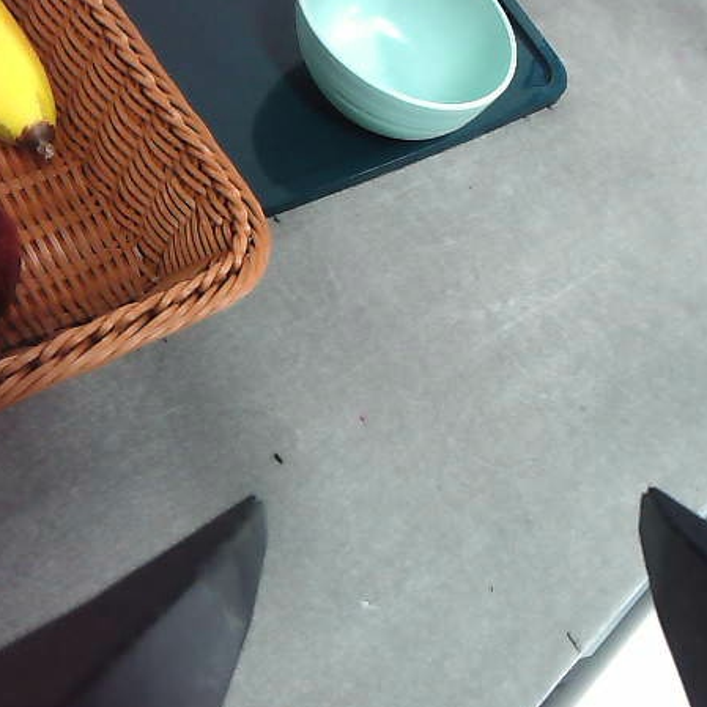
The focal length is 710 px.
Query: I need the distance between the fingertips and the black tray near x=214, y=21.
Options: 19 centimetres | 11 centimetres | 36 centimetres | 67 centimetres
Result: 36 centimetres
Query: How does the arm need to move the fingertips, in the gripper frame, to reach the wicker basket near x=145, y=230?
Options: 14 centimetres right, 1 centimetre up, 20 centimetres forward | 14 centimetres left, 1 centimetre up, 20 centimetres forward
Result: 14 centimetres left, 1 centimetre up, 20 centimetres forward
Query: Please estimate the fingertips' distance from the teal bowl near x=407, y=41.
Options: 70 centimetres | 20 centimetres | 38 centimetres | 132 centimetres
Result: 38 centimetres
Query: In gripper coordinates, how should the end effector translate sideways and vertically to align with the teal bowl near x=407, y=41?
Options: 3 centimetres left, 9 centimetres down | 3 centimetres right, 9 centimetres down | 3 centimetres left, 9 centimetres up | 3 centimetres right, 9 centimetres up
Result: 3 centimetres left, 9 centimetres up
